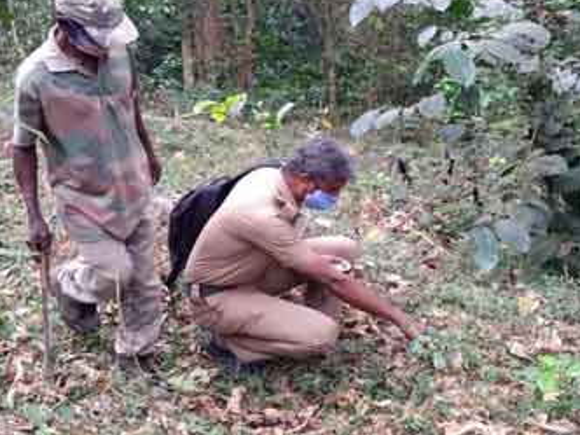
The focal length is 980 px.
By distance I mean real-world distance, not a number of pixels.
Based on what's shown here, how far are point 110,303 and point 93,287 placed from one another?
41 cm

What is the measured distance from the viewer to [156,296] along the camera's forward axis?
4374mm

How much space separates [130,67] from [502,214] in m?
2.60

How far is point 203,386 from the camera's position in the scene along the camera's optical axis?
4360mm

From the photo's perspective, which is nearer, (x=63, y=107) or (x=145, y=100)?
(x=63, y=107)

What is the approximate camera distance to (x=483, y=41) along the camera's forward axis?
15.7ft

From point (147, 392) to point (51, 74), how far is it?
4.57 feet

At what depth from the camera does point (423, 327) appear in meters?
4.88

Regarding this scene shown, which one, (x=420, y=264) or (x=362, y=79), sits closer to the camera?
(x=420, y=264)

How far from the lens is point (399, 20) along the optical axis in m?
10.5

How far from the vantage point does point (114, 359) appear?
443 cm

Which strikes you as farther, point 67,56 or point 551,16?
point 551,16

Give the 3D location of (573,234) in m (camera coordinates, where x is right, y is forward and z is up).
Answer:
(1.64, 5.67, -0.10)

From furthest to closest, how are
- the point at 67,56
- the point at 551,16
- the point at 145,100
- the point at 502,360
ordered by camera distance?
the point at 145,100 → the point at 551,16 → the point at 502,360 → the point at 67,56

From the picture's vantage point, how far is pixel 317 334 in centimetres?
434

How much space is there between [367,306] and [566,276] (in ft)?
6.11

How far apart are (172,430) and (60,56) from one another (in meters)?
1.57

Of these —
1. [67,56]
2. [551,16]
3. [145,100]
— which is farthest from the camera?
[145,100]

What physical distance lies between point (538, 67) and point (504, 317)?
1.36 meters

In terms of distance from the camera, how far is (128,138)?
13.7 feet

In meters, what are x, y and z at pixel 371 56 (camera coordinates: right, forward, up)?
(0.90, 10.79, 1.79)

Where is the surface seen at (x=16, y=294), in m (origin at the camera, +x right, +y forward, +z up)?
(-1.38, 4.97, -0.39)

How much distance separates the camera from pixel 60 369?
430 centimetres
